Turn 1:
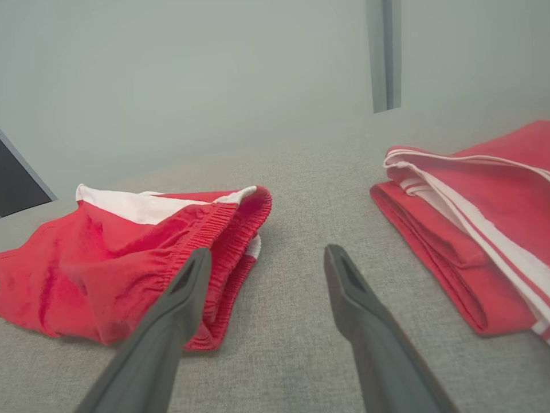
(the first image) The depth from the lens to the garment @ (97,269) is 15.7 cm.
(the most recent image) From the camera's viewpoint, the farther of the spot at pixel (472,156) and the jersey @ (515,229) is the spot at pixel (472,156).
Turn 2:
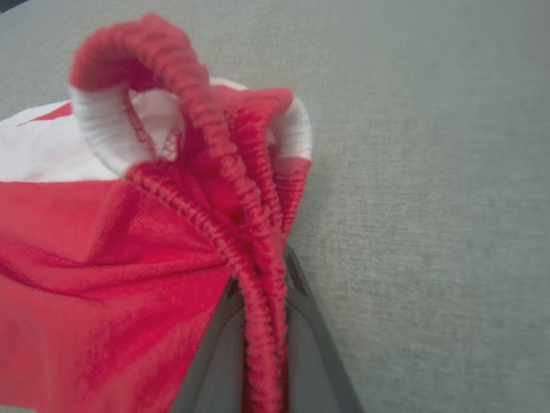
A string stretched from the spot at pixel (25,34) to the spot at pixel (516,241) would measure 42.2 cm.
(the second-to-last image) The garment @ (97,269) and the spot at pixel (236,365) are 9.9 cm apart.
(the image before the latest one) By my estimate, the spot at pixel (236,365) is 15.9 cm from the camera.
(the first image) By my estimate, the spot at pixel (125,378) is 5.7 cm from the camera.
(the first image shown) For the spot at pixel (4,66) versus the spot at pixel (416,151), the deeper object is the spot at pixel (4,66).
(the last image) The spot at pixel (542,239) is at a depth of 8.6 cm.
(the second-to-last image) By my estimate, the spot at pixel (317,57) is 64.6 cm from the camera.
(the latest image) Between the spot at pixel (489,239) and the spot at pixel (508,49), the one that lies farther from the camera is the spot at pixel (508,49).
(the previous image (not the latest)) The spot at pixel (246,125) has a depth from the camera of 72.7 cm.
